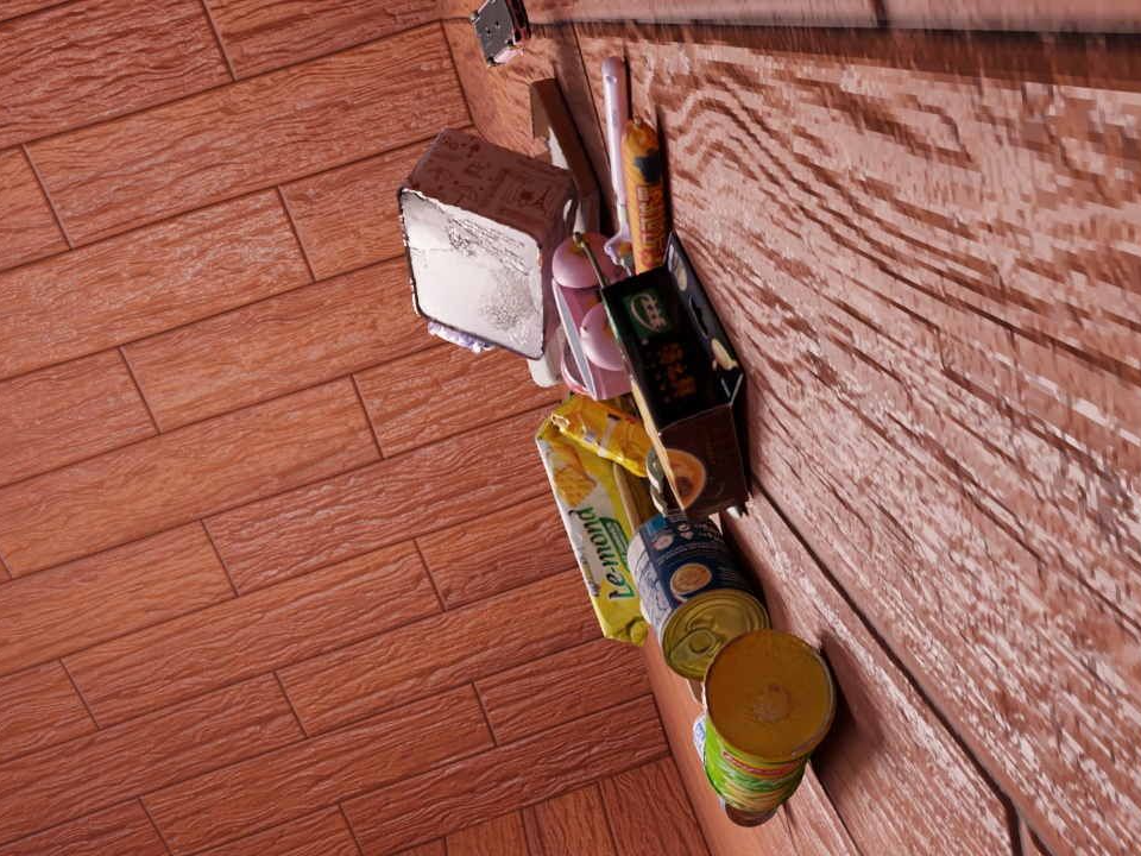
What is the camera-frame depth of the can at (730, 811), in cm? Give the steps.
Opposite edges: (692, 726), (770, 819)
Physical span parallel to the image plane ≈ 11.6 cm
Span in pixels = √((770 − 692)² + (819 − 726)²) = 121 px
Focal length ≈ 1090 px
Distance = focal length × physical span / span in pixels = 1090 × 11.6 / 121 = 104.5 cm
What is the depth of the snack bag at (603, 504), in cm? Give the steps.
Opposite edges: (582, 394), (622, 641)
Physical span parallel to the image plane ≈ 25.1 cm
Span in pixels = √((622 − 582)² + (641 − 394)²) = 250 px
Distance = focal length × physical span / span in pixels = 1090 × 25.1 / 250 = 109.4 cm
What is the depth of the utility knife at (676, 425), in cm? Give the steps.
Opposite edges: (647, 272), (732, 506)
Physical span parallel to the image plane ≈ 16.7 cm
Span in pixels = √((732 − 647)² + (506 − 272)²) = 249 px
Distance = focal length × physical span / span in pixels = 1090 × 16.7 / 249 = 73.1 cm
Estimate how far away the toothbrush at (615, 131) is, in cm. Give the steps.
Opposite edges: (613, 56), (620, 264)
Physical span parallel to the image plane ≈ 12.8 cm
Span in pixels = √((620 − 613)² + (264 − 56)²) = 208 px
Distance = focal length × physical span / span in pixels = 1090 × 12.8 / 208 = 67.1 cm
